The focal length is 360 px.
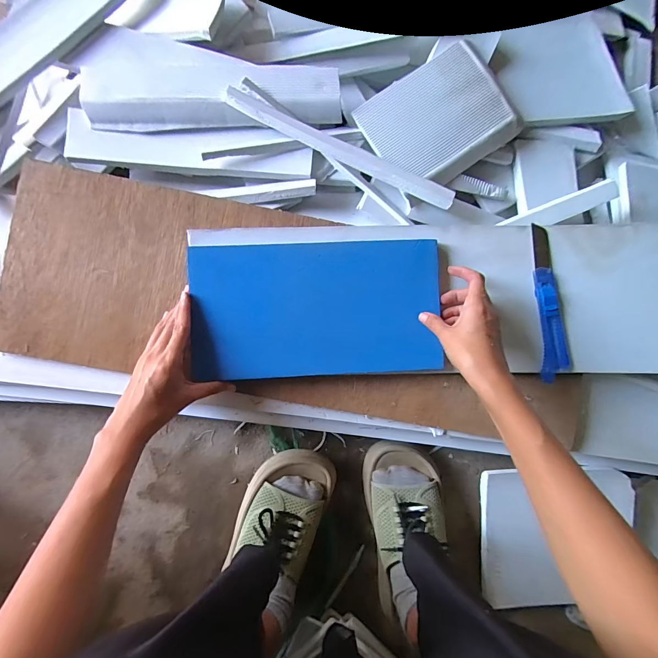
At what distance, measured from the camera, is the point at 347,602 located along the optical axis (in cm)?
49.1

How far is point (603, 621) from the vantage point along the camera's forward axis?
9.80 inches

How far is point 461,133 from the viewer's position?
44.5 cm

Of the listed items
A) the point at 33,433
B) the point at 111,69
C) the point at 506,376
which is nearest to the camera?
the point at 506,376

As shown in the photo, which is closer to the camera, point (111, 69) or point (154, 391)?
point (154, 391)

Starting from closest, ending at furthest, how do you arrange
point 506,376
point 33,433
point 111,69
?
point 506,376, point 111,69, point 33,433

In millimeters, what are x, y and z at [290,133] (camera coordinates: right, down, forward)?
(-45, -228, 425)

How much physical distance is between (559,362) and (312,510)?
13.86 inches

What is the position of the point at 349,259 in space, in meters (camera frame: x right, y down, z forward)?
(0.024, -0.081, 0.426)

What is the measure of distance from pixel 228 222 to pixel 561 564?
46.0 cm

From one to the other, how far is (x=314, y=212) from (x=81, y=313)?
30.4cm

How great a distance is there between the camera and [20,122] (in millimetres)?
442

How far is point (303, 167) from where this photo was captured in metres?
0.439

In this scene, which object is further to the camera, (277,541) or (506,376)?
(277,541)

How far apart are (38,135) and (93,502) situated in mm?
430

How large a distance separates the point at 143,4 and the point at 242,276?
362mm

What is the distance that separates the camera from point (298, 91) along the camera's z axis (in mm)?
425

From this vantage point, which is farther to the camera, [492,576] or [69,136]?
[492,576]

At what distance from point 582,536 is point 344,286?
0.309 metres

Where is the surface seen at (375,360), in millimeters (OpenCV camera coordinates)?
(55, 37, 428)

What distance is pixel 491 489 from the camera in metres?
0.475

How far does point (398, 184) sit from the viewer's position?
43.3 cm

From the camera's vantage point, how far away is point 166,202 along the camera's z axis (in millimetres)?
429
